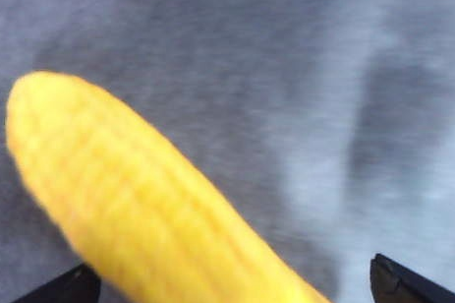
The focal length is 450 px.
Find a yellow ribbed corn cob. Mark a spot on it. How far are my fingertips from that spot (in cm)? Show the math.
Where the fingertips would meet: pixel (236, 270), depth: about 13.3 cm
Yellow ribbed corn cob: pixel (132, 205), depth: about 11.3 cm
Forward = object depth - fingertip depth = 11.3 - 13.3 = -2.0 cm
Right of the fingertips: about -2.6 cm
Down from the fingertips: about -2.1 cm
Distance = sqrt(forward^2 + right^2 + down^2) = sqrt((-2.0)^2 + (-2.6)^2 + (-2.1)^2) = 3.9 cm
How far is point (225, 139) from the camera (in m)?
0.155
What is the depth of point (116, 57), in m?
0.142
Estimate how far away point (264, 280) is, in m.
0.126
